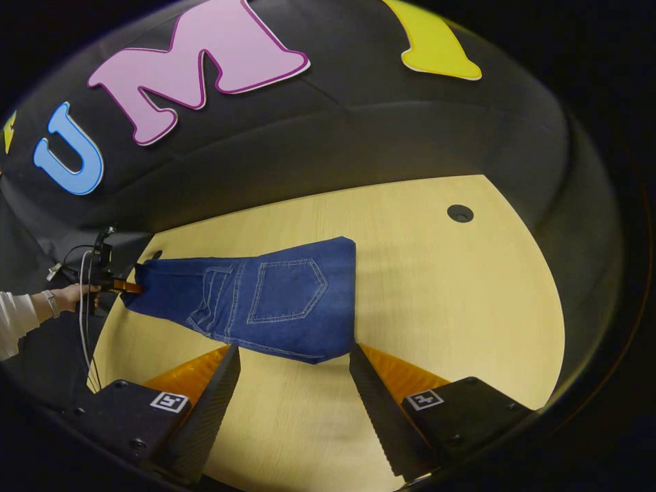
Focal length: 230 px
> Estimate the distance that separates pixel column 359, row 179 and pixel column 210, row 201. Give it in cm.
Around 38.2 centimetres
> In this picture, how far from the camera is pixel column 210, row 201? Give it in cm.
Around 50.7 centimetres
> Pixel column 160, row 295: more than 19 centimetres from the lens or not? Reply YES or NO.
YES
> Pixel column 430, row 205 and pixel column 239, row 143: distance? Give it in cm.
Around 41.2 centimetres
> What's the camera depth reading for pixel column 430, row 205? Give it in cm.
Around 42.7 centimetres
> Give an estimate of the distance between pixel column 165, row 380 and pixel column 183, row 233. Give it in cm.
Around 64.9 centimetres
